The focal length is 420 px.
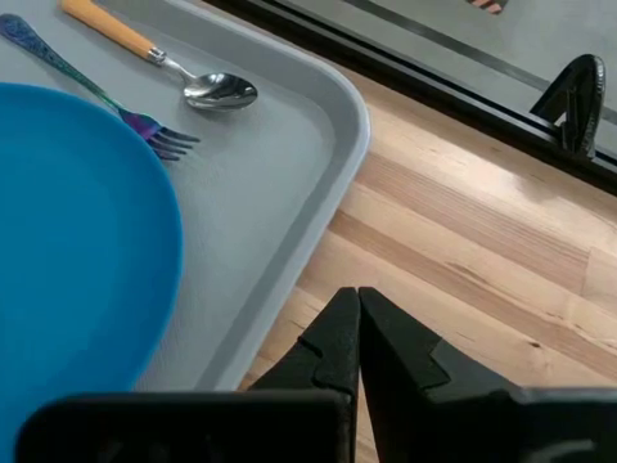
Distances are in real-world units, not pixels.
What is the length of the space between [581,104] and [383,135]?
0.499 feet

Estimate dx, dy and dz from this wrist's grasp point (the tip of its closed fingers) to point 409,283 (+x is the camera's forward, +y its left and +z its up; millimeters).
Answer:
(154, -50, -14)

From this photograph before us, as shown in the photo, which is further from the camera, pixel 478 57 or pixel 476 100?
pixel 478 57

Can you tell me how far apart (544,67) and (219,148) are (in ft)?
6.055

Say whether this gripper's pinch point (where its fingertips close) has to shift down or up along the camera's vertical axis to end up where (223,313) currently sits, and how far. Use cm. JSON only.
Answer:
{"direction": "down", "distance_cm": 2.9}

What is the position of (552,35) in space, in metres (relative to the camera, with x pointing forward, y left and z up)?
(1.789, -1.072, 0.863)

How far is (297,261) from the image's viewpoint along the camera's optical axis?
242 millimetres

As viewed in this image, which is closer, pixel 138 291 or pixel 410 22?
pixel 138 291

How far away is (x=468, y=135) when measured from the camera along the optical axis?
32.3 cm

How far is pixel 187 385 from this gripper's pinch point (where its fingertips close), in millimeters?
153

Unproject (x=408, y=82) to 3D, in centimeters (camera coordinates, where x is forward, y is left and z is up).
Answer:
(32.9, -7.9, 11.8)

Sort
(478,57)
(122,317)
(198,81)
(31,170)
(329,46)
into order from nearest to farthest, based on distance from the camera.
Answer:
(122,317) < (31,170) < (198,81) < (329,46) < (478,57)

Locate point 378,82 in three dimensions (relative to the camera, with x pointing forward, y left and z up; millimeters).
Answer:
(340, -58, 122)

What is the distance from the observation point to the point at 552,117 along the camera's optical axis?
0.351 meters

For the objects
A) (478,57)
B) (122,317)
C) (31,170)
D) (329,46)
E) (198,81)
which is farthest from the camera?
(478,57)

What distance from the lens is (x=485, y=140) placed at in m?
0.322

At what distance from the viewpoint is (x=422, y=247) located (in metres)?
0.275

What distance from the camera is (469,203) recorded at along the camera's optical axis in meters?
0.295

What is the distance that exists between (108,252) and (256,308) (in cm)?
9.5

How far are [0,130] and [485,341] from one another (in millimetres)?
331

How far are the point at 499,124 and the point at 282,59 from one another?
6.75 inches

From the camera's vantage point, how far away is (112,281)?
0.242 meters

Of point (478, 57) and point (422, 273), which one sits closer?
point (422, 273)

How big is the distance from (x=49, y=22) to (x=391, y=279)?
1.086 ft

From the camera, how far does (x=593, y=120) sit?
29.4 centimetres

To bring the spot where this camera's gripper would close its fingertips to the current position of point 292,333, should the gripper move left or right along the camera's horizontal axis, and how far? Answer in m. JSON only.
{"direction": "left", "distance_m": 0.023}

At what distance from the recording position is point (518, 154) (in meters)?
0.320
